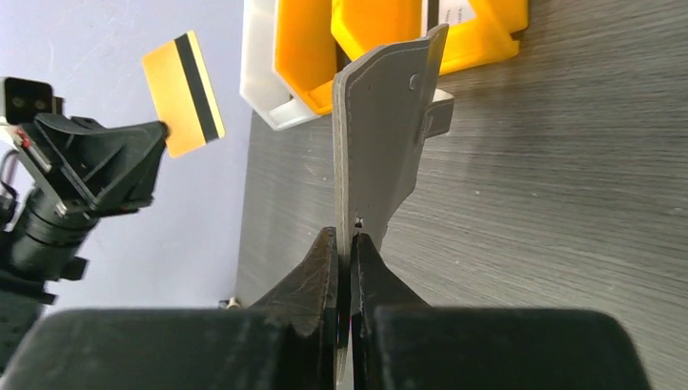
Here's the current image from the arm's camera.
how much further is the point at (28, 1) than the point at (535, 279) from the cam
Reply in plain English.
That's about 360 millimetres.
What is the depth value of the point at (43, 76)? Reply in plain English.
About 625 millimetres.
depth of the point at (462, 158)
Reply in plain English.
Close to 297 millimetres.
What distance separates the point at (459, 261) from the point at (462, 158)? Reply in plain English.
Estimated: 74 millimetres.
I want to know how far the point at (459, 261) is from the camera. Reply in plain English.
It's about 294 millimetres away.
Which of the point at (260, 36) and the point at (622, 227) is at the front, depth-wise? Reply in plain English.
The nearer one is the point at (622, 227).
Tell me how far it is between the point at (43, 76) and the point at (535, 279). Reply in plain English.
720 millimetres
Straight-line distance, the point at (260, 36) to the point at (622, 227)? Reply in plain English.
Roughly 457 millimetres in a straight line.
